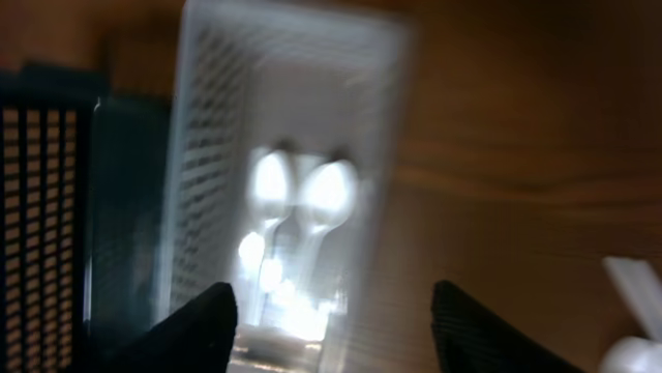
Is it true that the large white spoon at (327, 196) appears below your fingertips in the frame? No
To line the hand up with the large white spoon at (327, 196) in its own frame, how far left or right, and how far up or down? Left by 0.2 cm and down by 5.7 cm
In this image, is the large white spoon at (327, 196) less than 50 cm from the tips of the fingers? Yes
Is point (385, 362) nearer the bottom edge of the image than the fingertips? Yes
